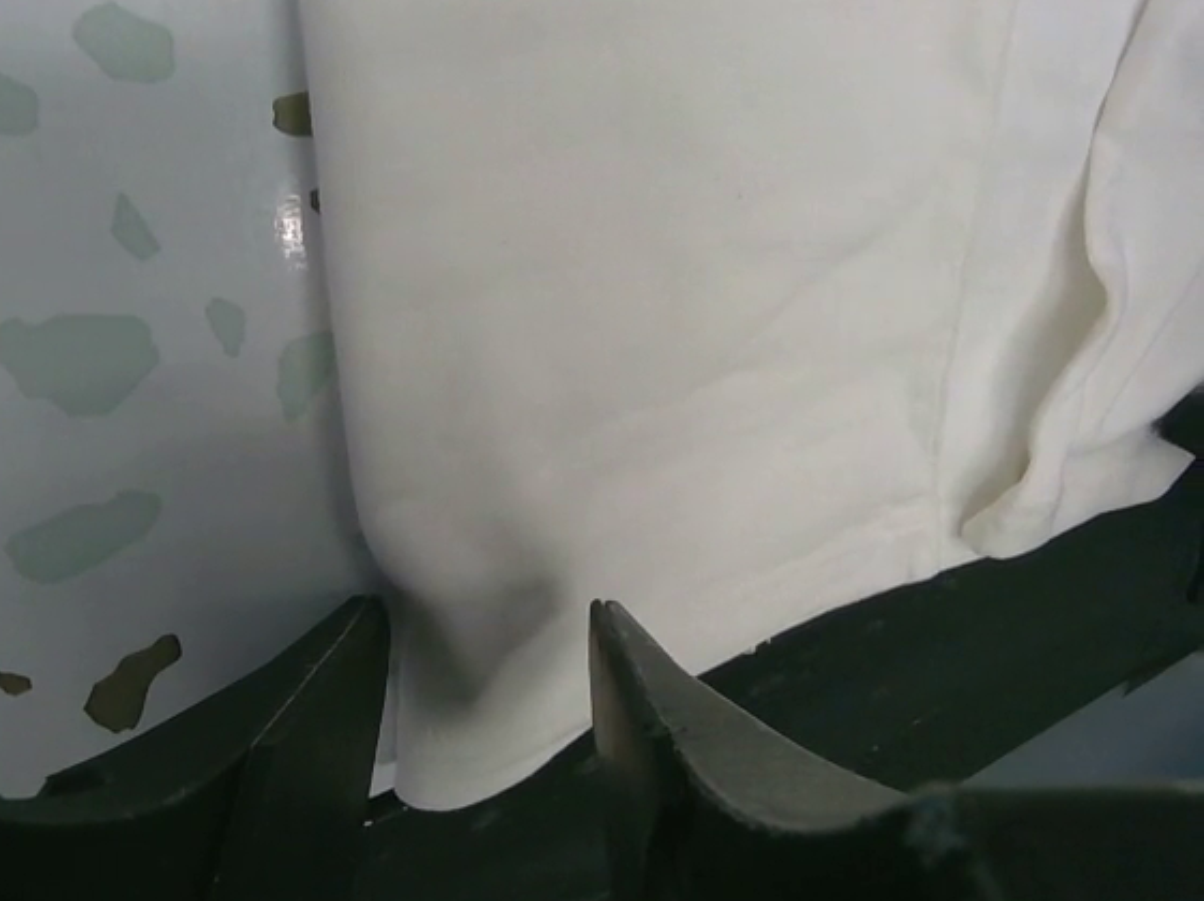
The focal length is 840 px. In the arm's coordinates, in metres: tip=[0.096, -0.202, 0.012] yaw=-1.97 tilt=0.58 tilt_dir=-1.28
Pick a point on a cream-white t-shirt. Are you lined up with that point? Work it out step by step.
Cream-white t-shirt: at (767, 292)
Where the gripper would land: (473, 599)
Offset right in the image ≈ 0.064 m
Offset up in the image ≈ 0.048 m
Image right, in the arm's axes = (cos(yaw), sin(yaw)) = (cos(-1.97), sin(-1.97)) = (-0.389, -0.921)
Image up, in the arm's axes = (-sin(yaw), cos(yaw)) = (0.921, -0.389)
Move = offset right × image right + offset up × image up = 0.064 × (-0.389, -0.921) + 0.048 × (0.921, -0.389) = (0.019, -0.078) m
Goal = tip + move = (0.096, -0.202) + (0.019, -0.078) = (0.115, -0.280) m
Distance to move = √(0.019² + (-0.078)²) = 0.080 m
Lined up (within 0.02 m)? 0.080 ≥ 0.02, so no
